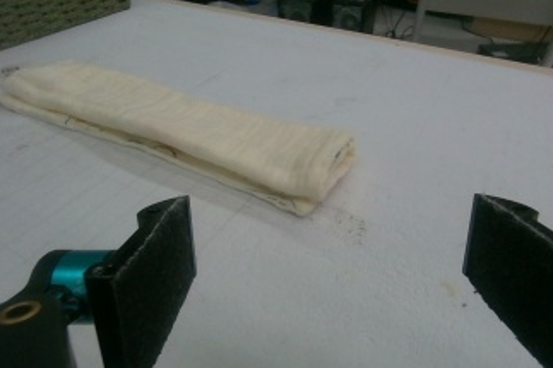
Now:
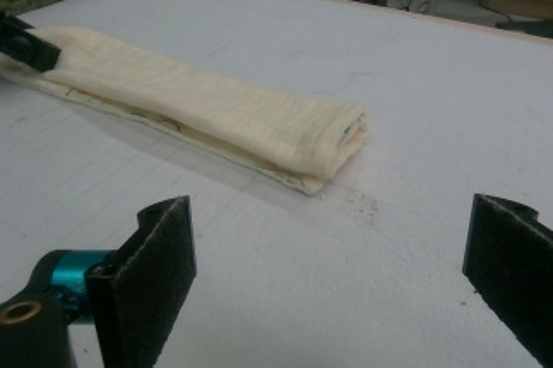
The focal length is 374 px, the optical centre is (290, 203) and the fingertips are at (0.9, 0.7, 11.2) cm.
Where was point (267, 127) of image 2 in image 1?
[262, 153]
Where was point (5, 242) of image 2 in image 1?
[7, 266]
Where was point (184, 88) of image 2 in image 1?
[180, 115]
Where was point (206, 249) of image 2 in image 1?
[202, 270]
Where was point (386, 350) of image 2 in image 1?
[375, 364]
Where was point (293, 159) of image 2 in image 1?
[288, 183]
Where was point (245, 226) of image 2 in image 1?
[240, 248]
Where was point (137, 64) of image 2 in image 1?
[134, 92]
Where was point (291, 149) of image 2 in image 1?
[286, 174]
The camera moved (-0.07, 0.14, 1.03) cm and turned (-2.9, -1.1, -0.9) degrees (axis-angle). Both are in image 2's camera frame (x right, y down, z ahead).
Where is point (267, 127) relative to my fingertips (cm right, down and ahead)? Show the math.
Match in image 1: (262, 153)
Lens distortion: small
Without the rotation = (262, 153) rotated by (2.9, 1.1, 0.9) degrees = (270, 133)
Disparity in y = 133 − 127 = 6 px, too small to triangulate
Depth by eye ≈ 22.6 cm
Right of the camera = (x − centre x) × depth ÷ focal length = (267 − 290) × 22.6 ÷ 374 = -1.4 cm
Down from the camera = (y − centre y) × depth ÷ focal length = (127 − 203) × 22.6 ÷ 374 = -4.6 cm
Offset = (right, down, depth) − fingertips = (-1.4, -4.6, 22.6) − (0.9, 0.7, 11.2) = (-2.3, -5.3, 11.4) cm
Would closing now pinch that exact spot? no
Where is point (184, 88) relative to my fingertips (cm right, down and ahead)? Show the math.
Match in image 1: (180, 115)
Lens distortion: small
Without the rotation = (180, 115) rotated by (2.9, 1.1, 0.9) degrees = (188, 94)
Disparity in y = 94 − 88 = 6 px, too small to triangulate
Depth by eye ≈ 26.4 cm
Right of the camera = (x − centre x) × depth ÷ focal length = (184 − 290) × 26.4 ÷ 374 = -7.5 cm
Down from the camera = (y − centre y) × depth ÷ focal length = (88 − 203) × 26.4 ÷ 374 = -8.1 cm
Offset = (right, down, depth) − fingertips = (-7.5, -8.1, 26.4) − (0.9, 0.7, 11.2) = (-8.4, -8.8, 15.2) cm
Would closing now pinch that exact spot? no
